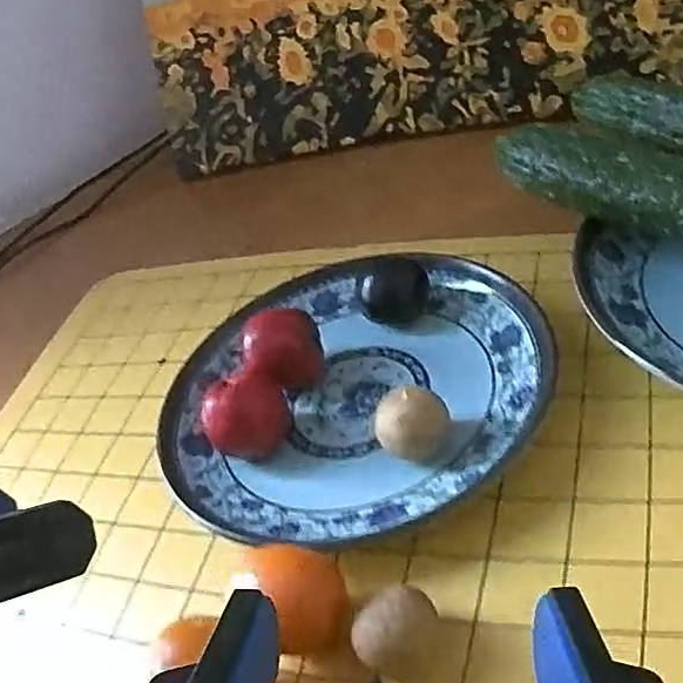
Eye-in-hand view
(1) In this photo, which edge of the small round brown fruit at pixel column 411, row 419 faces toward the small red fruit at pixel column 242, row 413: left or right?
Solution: Left
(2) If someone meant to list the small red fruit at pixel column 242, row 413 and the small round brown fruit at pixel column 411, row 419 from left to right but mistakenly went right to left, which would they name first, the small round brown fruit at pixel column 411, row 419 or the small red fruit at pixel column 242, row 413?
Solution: The small round brown fruit
